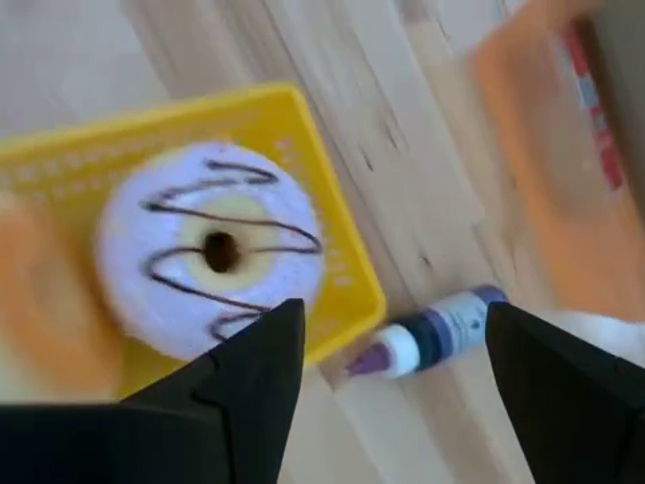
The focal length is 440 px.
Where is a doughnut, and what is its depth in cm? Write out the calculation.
Location: (211, 256)
Endpoints: (103, 289), (308, 197)
Apparent size = sqrt((308 - 103)^2 + (289 - 197)^2) = 225 px
Actual size: about 8.0 cm
Distance = focal length * actual size / apparent size = 440 * 8.0 / 225 = 15.6 cm
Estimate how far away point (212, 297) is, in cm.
15.2
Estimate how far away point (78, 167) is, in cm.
15.7
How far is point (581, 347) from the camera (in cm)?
7.9
